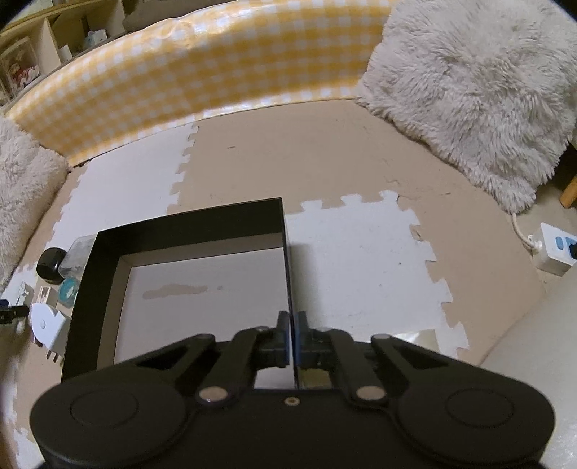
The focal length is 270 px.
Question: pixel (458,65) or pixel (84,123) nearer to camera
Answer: Pretty sure it's pixel (458,65).

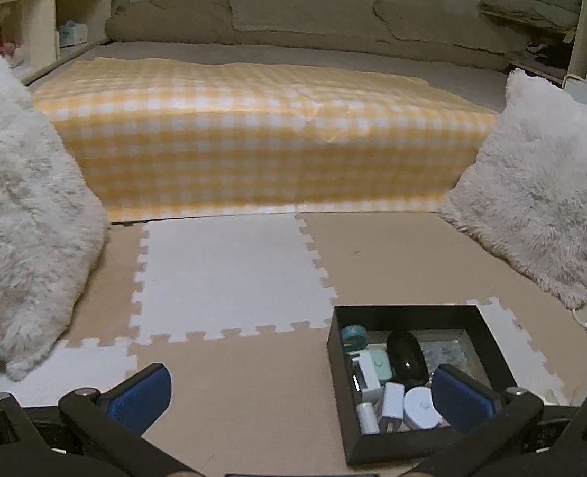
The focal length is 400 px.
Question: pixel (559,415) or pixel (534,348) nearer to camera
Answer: Pretty sure it's pixel (559,415).

